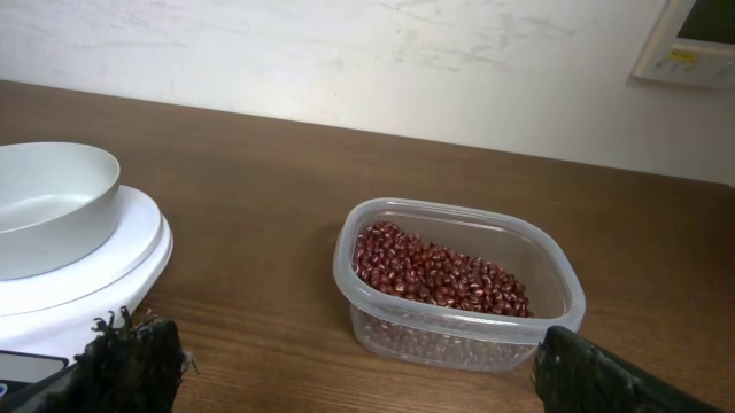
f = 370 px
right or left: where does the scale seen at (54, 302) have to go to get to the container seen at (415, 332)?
Right.

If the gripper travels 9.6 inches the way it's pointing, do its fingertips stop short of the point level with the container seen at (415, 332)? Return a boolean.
False

